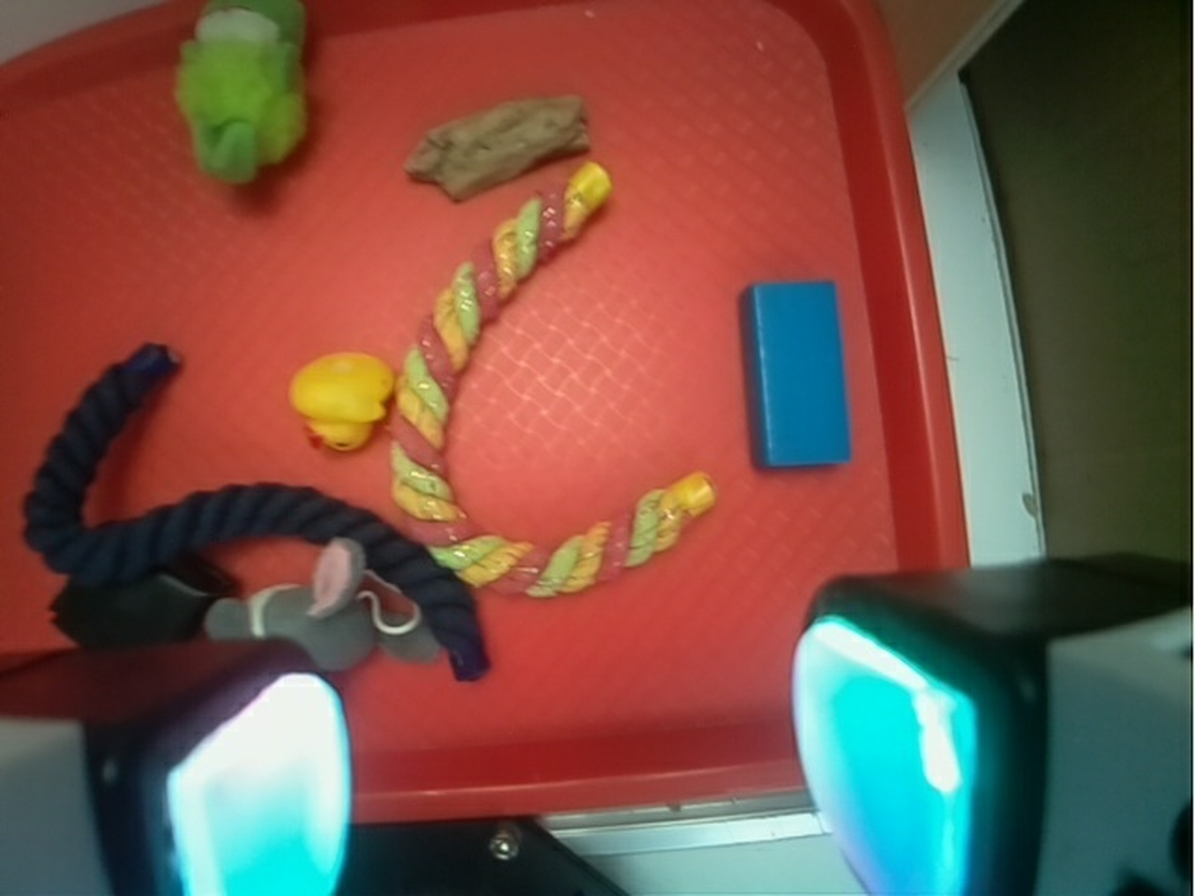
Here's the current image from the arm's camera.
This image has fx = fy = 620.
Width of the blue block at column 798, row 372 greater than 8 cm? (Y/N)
N.
